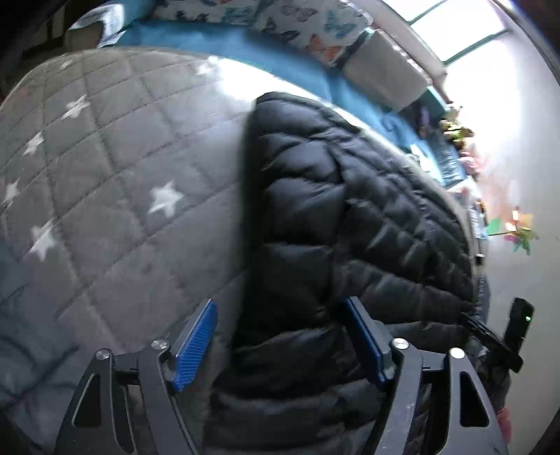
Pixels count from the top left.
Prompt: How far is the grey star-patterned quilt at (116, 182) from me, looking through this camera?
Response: 132 mm

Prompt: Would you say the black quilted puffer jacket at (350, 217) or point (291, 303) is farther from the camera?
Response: the black quilted puffer jacket at (350, 217)

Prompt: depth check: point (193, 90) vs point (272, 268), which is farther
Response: point (193, 90)

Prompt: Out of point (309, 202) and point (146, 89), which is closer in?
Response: point (309, 202)

